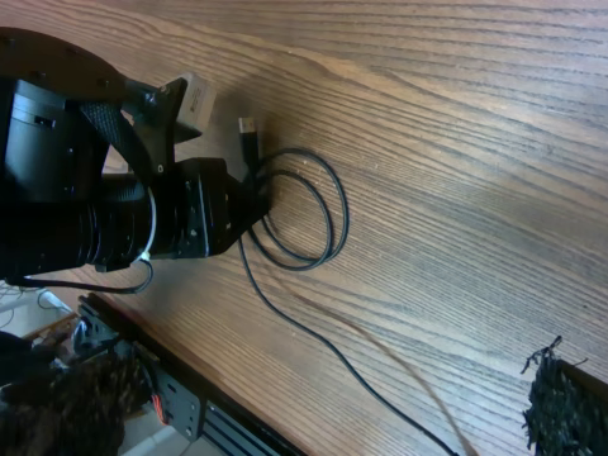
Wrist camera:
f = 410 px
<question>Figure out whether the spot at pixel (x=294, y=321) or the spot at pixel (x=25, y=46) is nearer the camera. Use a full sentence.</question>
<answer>Between the spot at pixel (x=25, y=46) and the spot at pixel (x=294, y=321), the one closer to the camera is the spot at pixel (x=25, y=46).</answer>
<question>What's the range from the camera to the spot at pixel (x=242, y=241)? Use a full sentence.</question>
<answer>The z-distance from the camera to the spot at pixel (x=242, y=241) is 40.4 centimeters.</answer>
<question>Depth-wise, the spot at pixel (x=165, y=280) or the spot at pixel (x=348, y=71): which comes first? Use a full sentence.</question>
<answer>Out of the spot at pixel (x=165, y=280) and the spot at pixel (x=348, y=71), closest to the camera is the spot at pixel (x=348, y=71).</answer>
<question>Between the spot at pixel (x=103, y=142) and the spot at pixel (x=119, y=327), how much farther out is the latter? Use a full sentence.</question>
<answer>The difference in camera distance, the spot at pixel (x=119, y=327) minus the spot at pixel (x=103, y=142), is 32.2 centimeters.</answer>
